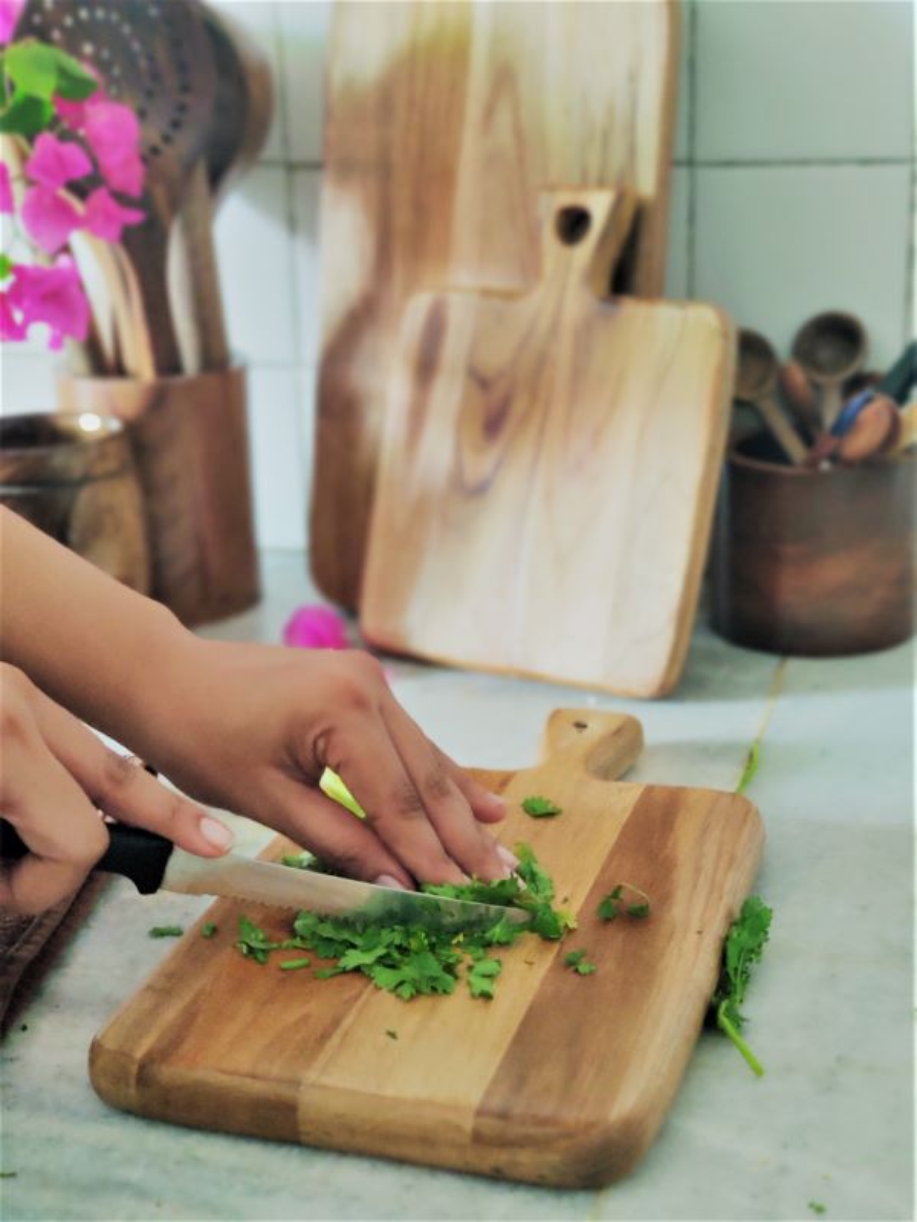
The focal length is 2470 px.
Input: Taking 8 feet as the threshold, is the wooden spoon located at (764, 391) beyond it from the camera?
Output: no
Input: Can you tell if the copper utensil holder located at (187, 483) is closer to the camera than the sprig of cilantro located at (740, 972)?
Output: no
Input: the camera and the green herb pile located at (416, 943) less than 9 feet apart?
Output: yes
Input: Roughly how much farther back than the surface at (436, 801) is the surface at (414, 457)?
Output: about 1.2 feet
Input: Depth estimate for the surface at (265, 286), please.
Output: about 5.4 feet
Input: Report the depth value at the surface at (694, 744).
Output: about 4.4 feet
